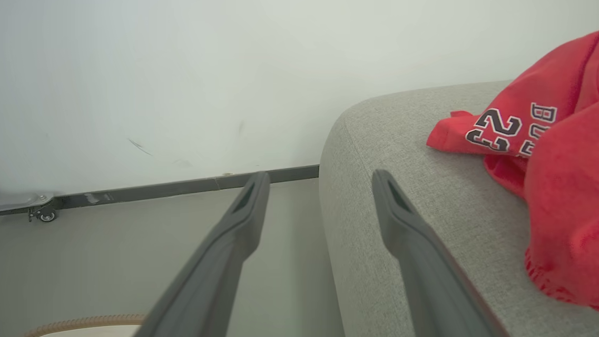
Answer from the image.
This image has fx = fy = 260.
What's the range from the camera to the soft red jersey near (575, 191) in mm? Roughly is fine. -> approx. 111mm
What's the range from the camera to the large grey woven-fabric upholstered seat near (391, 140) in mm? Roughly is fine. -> approx. 295mm
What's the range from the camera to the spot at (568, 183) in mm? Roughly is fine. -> approx. 114mm
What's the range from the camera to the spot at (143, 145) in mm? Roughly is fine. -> approx. 688mm
